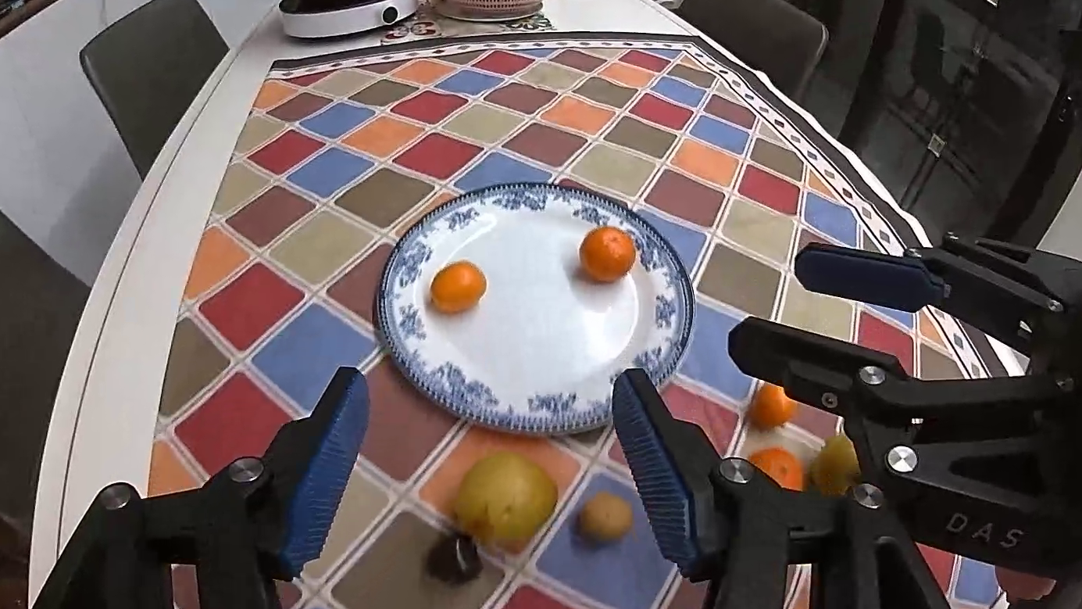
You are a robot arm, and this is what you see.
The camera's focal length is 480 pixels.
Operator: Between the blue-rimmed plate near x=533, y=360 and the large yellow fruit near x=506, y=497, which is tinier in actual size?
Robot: large yellow fruit
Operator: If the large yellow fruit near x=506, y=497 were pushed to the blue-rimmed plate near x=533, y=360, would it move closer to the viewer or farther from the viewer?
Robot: farther
